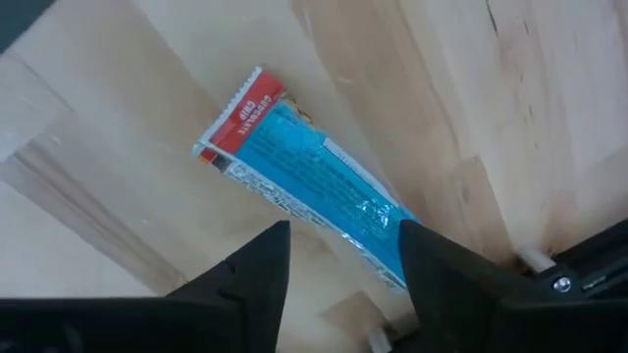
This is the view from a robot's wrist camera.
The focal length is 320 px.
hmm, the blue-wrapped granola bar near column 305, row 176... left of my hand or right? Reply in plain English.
In this image, the blue-wrapped granola bar near column 305, row 176 sits on the gripper's left.

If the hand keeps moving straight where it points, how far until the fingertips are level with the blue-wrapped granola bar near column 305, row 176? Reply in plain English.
Only counting the approach direction, the blue-wrapped granola bar near column 305, row 176 is forward of the fingertip plane by 26mm.

